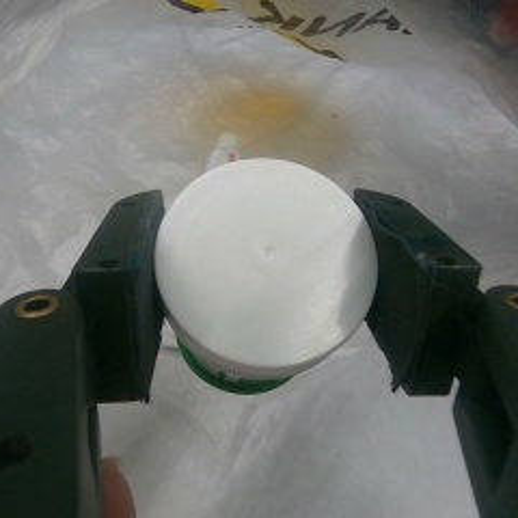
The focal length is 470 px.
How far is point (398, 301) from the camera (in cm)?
8.6
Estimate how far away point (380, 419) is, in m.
0.188
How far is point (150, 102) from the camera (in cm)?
30.7
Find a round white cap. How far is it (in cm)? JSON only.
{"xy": [266, 253], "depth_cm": 9.4}
